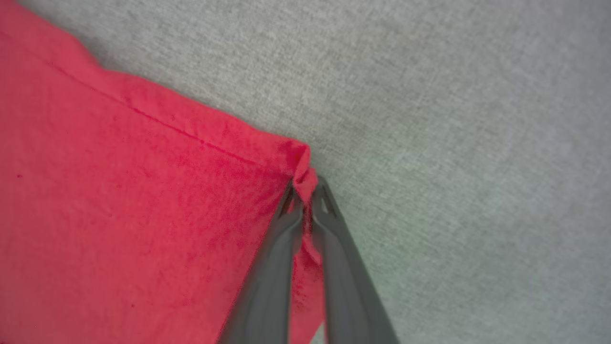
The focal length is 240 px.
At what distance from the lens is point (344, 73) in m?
0.086

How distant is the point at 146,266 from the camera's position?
3.86 inches

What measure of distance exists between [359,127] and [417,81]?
28 millimetres

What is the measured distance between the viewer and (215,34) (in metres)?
0.081

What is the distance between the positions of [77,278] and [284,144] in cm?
10.9

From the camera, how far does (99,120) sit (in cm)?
8.4

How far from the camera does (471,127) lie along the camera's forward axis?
0.092 m

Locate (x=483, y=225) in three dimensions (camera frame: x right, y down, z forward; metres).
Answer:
(0.079, 0.025, 0.101)

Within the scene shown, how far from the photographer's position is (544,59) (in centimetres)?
8.9

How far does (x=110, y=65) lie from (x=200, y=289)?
9.5 centimetres

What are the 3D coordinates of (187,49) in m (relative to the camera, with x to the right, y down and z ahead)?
(-0.041, -0.042, 0.081)

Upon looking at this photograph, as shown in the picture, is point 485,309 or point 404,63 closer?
point 404,63

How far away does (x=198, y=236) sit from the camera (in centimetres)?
9.6

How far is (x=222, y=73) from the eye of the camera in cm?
8.4

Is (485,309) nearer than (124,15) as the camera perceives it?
No

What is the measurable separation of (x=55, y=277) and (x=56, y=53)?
0.308 ft

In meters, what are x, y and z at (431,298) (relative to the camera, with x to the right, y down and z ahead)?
(0.060, 0.062, 0.109)

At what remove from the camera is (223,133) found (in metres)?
0.085

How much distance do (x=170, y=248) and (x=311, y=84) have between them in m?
0.088

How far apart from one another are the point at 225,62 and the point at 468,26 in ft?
0.298

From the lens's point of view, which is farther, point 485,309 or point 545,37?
point 485,309
